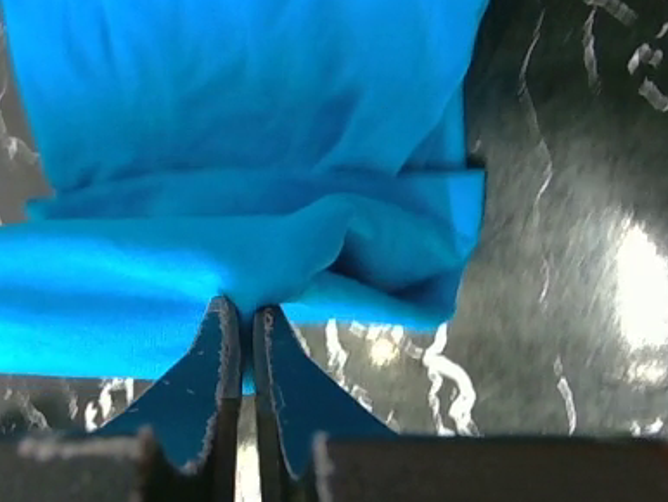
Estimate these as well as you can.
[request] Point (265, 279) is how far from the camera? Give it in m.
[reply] 0.153 m.
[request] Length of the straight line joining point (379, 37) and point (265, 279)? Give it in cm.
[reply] 13.6 cm.
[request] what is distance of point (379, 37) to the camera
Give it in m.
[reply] 0.253 m.
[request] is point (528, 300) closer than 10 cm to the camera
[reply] No.
